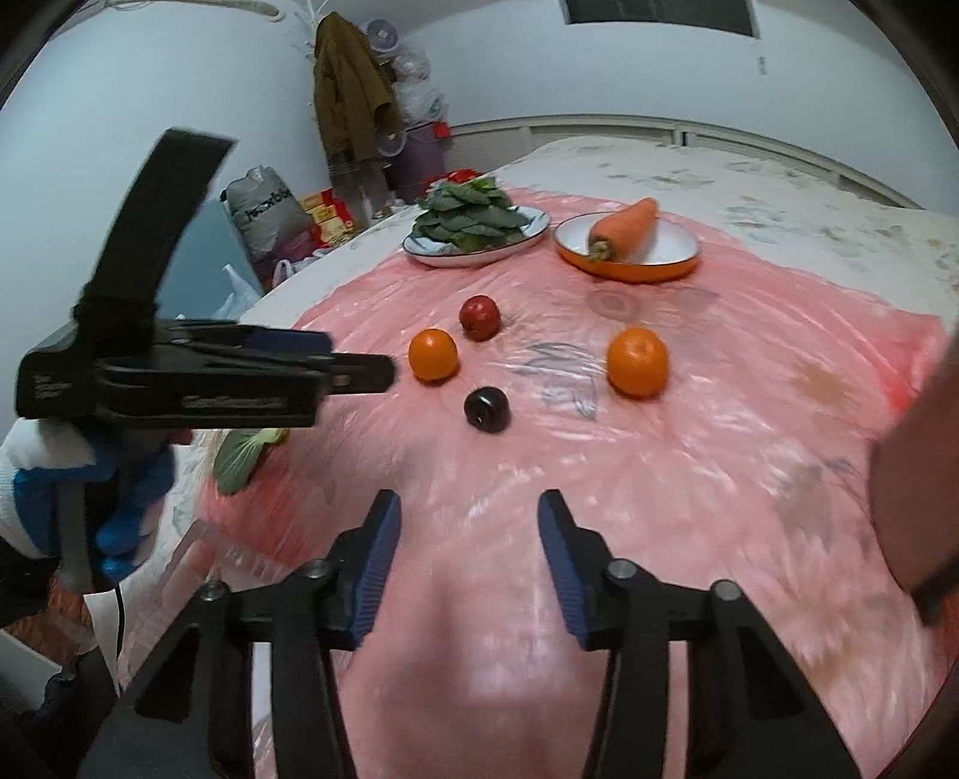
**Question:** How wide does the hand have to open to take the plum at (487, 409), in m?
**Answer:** Approximately 0.029m.

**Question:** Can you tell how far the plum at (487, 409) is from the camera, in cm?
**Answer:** Approximately 22.2cm.

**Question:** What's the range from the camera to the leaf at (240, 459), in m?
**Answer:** Approximately 0.244m.

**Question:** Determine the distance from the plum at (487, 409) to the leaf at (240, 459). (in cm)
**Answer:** Approximately 19.3cm.

